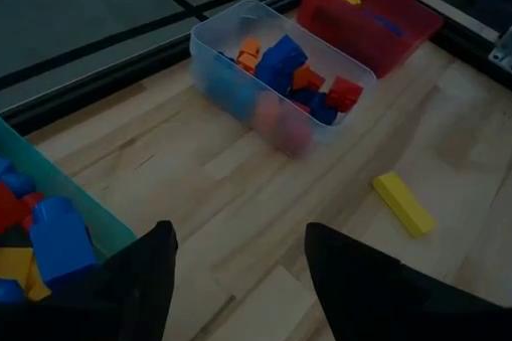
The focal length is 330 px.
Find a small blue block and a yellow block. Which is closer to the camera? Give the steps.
Small blue block: pixel (62, 246), depth ≈ 19.7 cm
Yellow block: pixel (417, 220), depth ≈ 33.1 cm
Depths: 19.7 < 33.1
Answer: small blue block
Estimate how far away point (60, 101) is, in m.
0.319
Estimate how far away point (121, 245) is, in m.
0.233
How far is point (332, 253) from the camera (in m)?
0.088
